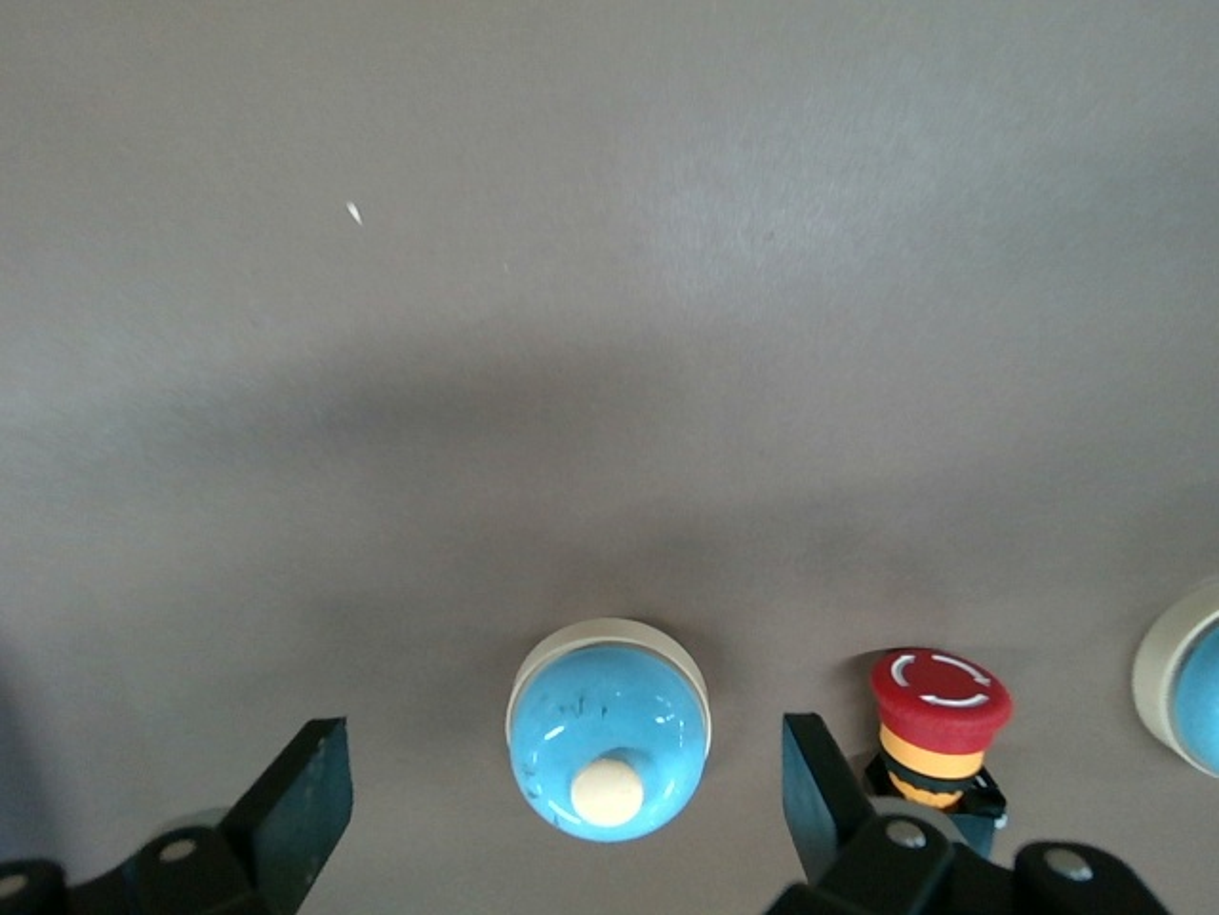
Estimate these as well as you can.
**Question:** Where in 3D space is the red emergency-stop button, relative to the camera? Use the camera axes x right, y up, z backward and give the answer in inches.
**Answer:** 3.5, -2.8, -8.0

**Question:** Using the camera axes x right, y up, z backward, what are the x, y, z coordinates of the blue bell in inches?
**Answer:** -0.1, -2.9, -8.0

